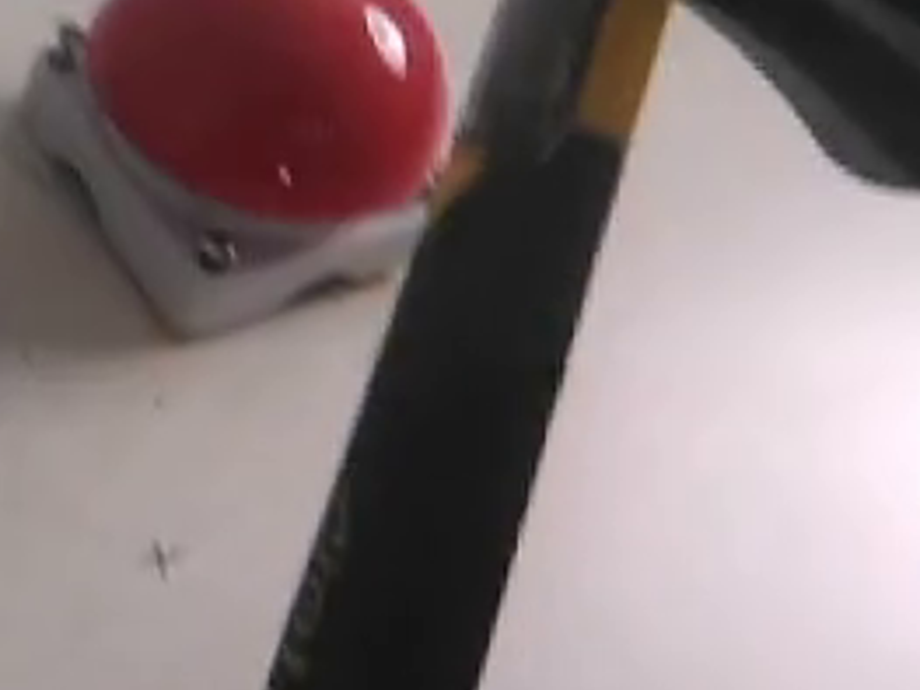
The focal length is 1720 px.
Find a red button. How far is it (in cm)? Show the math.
Position in the image: (264, 64)
Endpoints: (89, 75), (442, 75)
Apparent size = 442 - 89 = 353 px
Physical size ≈ 8.5 cm
Distance from the camera = focal length · physical size / apparent size = 1720 · 8.5 / 353 = 41.4 cm
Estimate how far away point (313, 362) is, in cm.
43.4
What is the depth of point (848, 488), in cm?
49.2
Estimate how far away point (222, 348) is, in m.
0.424
